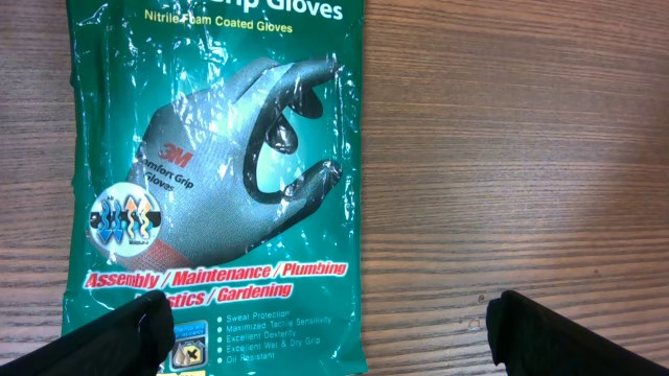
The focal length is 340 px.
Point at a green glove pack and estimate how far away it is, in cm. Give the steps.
Location: (216, 81)
Endpoints: (74, 188), (360, 188)
Apparent span = 360 − 74 = 286 px
Physical span ≈ 12.9 cm
Depth = focal length × physical span / apparent span = 340 × 12.9 / 286 = 15.3 cm
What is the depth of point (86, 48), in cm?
14.1
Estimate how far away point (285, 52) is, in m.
0.160
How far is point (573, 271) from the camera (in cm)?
22.3
